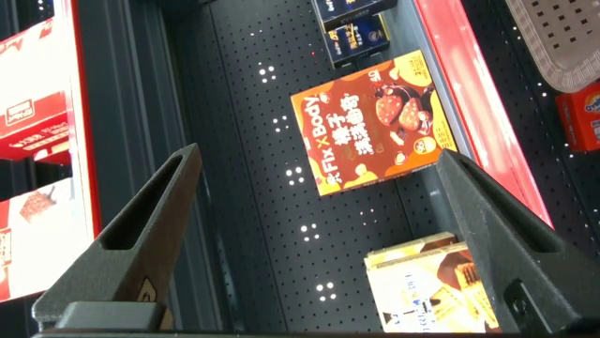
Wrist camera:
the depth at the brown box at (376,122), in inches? Approx. 14.7 inches.
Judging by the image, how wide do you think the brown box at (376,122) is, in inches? Approx. 6.7 inches.
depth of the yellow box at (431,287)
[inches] Approx. 13.9 inches.
